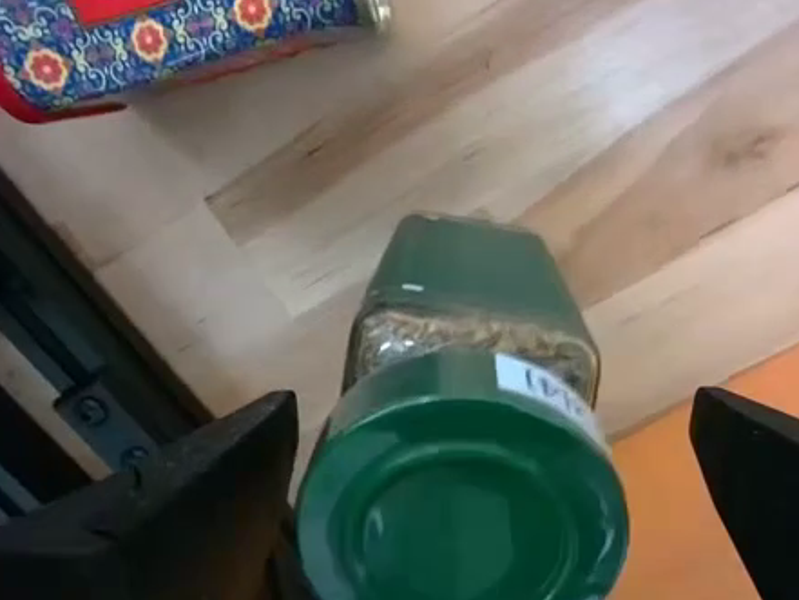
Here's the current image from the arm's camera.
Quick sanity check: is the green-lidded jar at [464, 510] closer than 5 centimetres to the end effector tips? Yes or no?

yes

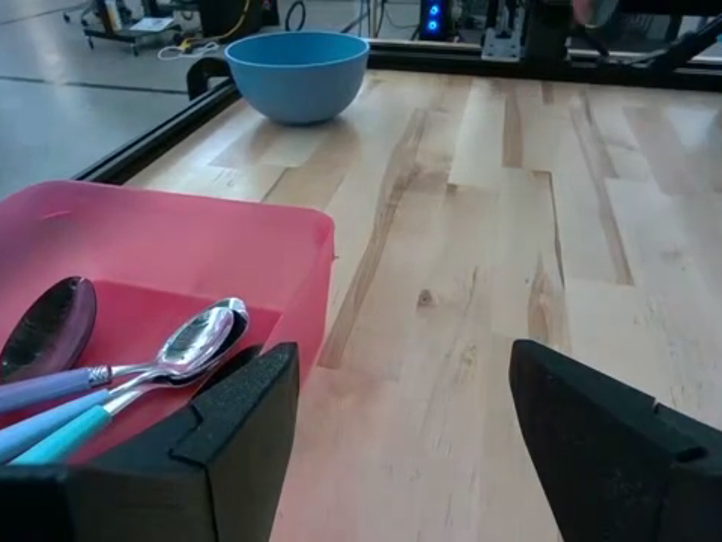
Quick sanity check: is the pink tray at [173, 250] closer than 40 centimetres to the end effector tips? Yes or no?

yes

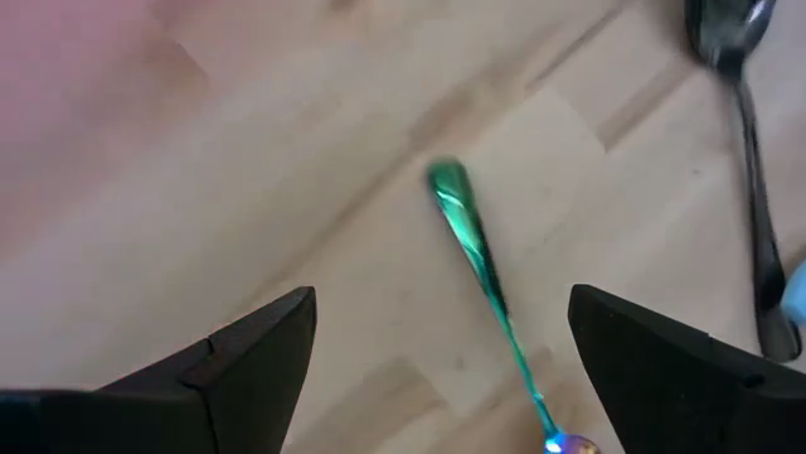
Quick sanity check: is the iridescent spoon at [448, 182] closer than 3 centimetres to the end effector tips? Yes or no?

no

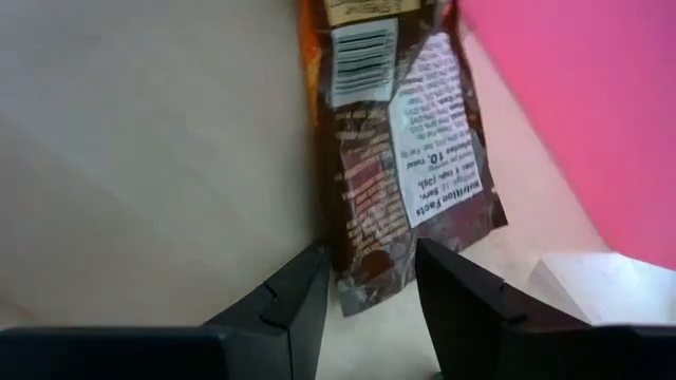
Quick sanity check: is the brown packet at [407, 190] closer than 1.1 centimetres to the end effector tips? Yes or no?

no

